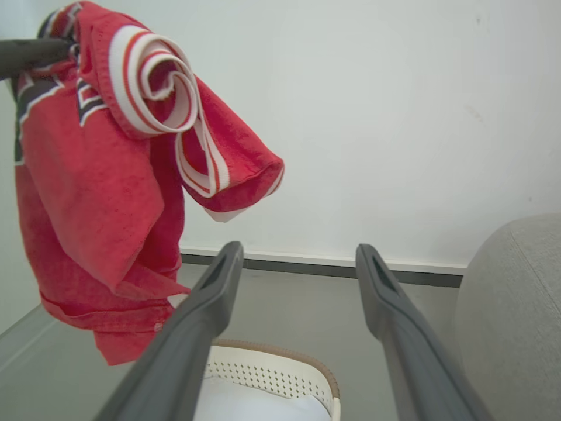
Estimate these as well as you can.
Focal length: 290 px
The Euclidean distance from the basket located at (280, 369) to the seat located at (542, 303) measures 379 millimeters.
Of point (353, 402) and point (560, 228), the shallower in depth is point (560, 228).
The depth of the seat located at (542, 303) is 258 millimeters.
